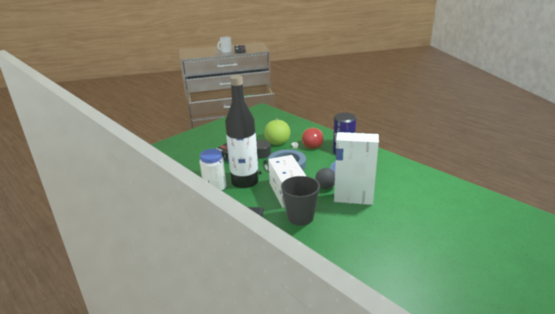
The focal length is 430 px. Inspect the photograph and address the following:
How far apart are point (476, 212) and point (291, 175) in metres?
0.45

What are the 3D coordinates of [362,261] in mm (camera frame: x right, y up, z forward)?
(179, -220, 896)

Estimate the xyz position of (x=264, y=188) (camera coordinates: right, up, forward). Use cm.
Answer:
(-3.5, -8.4, 115.6)

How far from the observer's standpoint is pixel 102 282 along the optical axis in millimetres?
1079

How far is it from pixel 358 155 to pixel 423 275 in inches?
11.99

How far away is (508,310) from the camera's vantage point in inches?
30.50

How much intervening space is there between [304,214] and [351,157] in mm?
178

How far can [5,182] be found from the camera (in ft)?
8.04

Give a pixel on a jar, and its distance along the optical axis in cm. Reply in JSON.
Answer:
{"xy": [213, 168], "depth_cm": 110.1}

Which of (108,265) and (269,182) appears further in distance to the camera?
(269,182)

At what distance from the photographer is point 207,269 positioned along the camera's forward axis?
0.53 meters

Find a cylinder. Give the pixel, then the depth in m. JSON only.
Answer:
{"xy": [263, 148], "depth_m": 1.282}

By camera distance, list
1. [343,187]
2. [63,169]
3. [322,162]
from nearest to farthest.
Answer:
1. [63,169]
2. [343,187]
3. [322,162]

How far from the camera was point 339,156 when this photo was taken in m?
1.02

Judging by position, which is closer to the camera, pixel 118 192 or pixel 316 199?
pixel 118 192

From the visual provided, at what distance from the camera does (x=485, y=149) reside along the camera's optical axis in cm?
259.7

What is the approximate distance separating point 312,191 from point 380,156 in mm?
353

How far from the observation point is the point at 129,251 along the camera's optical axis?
0.77m

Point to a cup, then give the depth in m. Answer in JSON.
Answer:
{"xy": [300, 205], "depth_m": 0.967}

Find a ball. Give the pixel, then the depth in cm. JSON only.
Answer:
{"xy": [325, 178], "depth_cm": 110.6}

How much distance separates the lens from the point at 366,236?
0.97 meters
